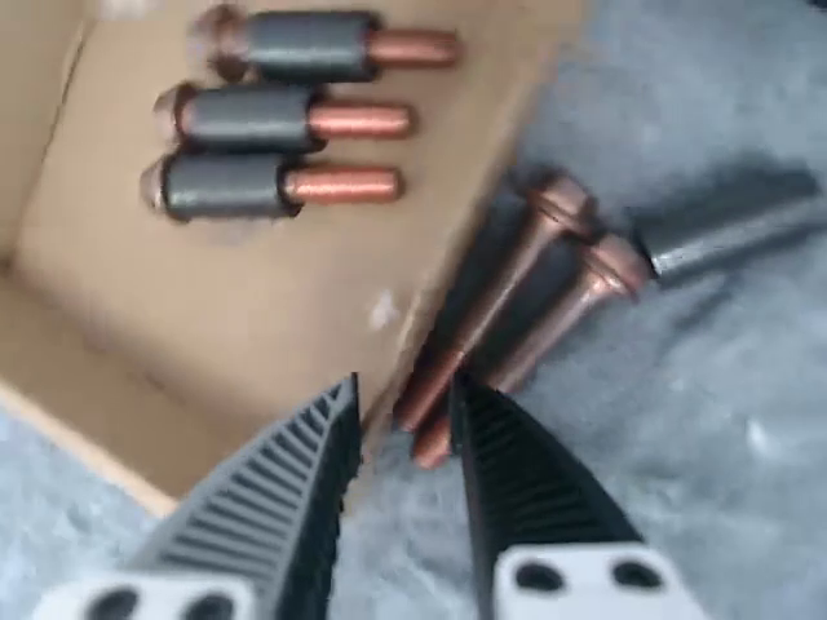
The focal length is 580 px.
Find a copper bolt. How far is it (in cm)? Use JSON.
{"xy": [317, 184], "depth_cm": 15.5}
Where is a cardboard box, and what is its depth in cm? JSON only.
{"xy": [159, 339], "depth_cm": 18.2}
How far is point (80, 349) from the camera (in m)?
0.183
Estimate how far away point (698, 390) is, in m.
0.138
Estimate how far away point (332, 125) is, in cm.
15.4
